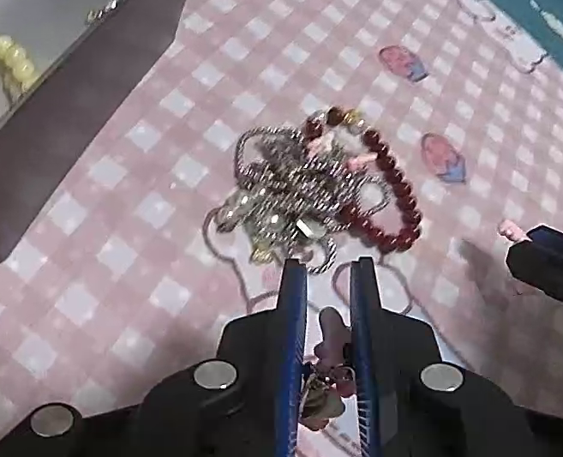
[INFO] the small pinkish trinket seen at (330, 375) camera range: 125 mm
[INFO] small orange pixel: can't see any small orange
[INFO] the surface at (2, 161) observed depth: 130 mm
